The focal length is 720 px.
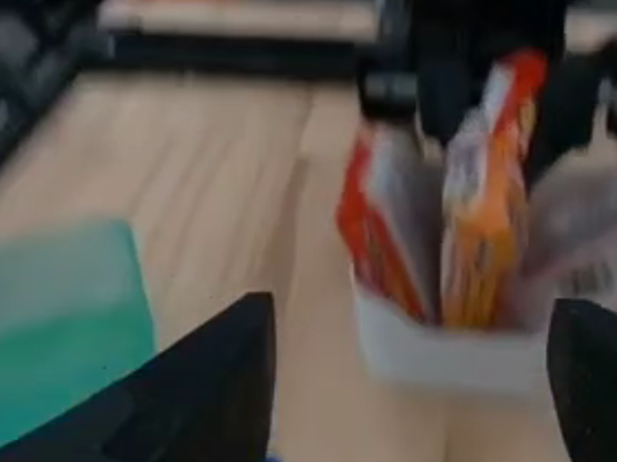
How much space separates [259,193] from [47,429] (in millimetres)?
527

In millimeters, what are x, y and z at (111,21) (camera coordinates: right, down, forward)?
(-218, -235, 809)

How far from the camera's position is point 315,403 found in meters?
0.437

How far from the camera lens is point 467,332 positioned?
15.76 inches

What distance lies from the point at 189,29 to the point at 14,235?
33.0 centimetres

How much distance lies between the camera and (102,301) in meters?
0.509

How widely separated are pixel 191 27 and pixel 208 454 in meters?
0.775

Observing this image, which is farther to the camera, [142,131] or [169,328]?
[142,131]

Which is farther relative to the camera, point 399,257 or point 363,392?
point 363,392

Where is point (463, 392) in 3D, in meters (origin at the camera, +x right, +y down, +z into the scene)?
(0.096, 0.099, 0.437)

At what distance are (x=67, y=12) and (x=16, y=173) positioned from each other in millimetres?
2214

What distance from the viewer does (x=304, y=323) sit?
48.4 cm

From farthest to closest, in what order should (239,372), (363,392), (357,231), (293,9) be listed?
(293,9)
(363,392)
(357,231)
(239,372)

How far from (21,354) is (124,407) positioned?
1.457 feet

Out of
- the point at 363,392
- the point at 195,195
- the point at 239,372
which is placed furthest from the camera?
the point at 195,195

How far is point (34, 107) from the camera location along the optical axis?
2.253 ft

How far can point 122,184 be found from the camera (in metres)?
0.610

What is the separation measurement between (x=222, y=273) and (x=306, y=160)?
0.483 ft

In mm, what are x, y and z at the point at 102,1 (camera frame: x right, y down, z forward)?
(-704, -794, 2492)

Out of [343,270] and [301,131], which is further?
[301,131]

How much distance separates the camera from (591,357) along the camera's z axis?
0.088 metres

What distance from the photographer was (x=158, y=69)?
0.749 metres

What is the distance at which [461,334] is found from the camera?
0.401 meters
